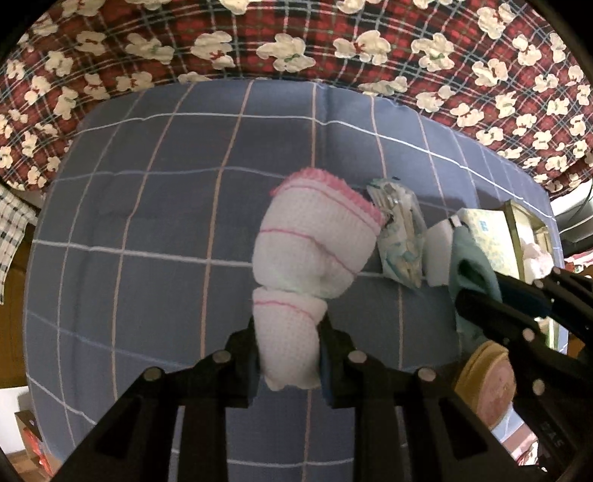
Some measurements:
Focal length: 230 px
- What is the distance between the spot at pixel [462, 383] and the spot at pixel [274, 124], measured point to point?
[1] 1130 millimeters [2] 2051 millimeters [3] 343 millimeters [4] 623 millimeters
- 3
- whats closer to the camera the spot at pixel [244, 244] or the spot at pixel [378, 72]
[1] the spot at pixel [244, 244] [2] the spot at pixel [378, 72]
- 1
- What's the z-distance of the spot at pixel [179, 344] from the camera?
[1] 517 millimeters [2] 159 millimeters [3] 287 millimeters [4] 931 millimeters
- 2
